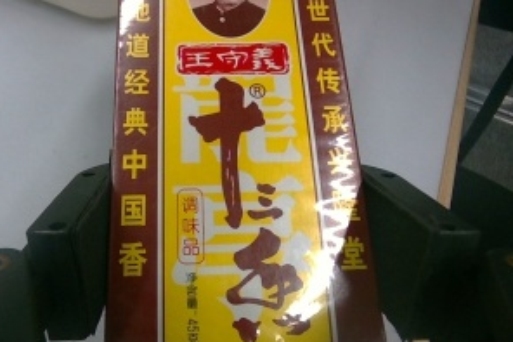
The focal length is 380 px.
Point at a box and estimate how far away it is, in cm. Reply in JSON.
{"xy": [243, 273], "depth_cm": 7.4}
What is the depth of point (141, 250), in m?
0.07
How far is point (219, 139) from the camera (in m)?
0.08
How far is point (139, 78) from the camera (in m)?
0.09
